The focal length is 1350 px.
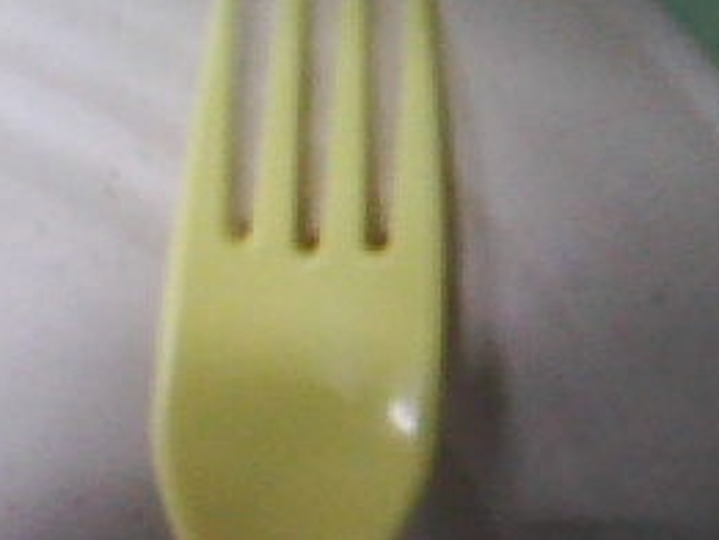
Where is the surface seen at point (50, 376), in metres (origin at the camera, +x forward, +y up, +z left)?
(0.123, -0.010, 0.029)

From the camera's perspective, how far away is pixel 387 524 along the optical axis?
0.383 feet

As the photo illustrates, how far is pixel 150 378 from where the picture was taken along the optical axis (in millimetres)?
124

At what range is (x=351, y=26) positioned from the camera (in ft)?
0.378

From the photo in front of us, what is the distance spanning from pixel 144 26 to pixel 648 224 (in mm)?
46

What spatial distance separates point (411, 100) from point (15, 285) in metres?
0.040

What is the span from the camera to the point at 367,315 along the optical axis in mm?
116

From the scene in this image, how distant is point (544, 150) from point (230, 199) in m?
0.027

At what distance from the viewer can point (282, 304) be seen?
115 millimetres

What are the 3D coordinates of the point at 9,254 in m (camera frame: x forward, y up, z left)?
(0.122, 0.001, 0.032)

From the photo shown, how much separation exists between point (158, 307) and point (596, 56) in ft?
0.143

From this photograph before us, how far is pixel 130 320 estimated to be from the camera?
0.124 meters

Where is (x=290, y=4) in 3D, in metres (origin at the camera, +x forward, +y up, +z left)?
(0.115, 0.022, 0.006)

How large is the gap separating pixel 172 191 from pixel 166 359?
0.053 ft

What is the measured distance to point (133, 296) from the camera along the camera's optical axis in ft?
0.404

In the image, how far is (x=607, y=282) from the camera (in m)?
0.117

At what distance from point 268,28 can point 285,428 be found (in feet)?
0.112

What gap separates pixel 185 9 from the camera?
0.392ft
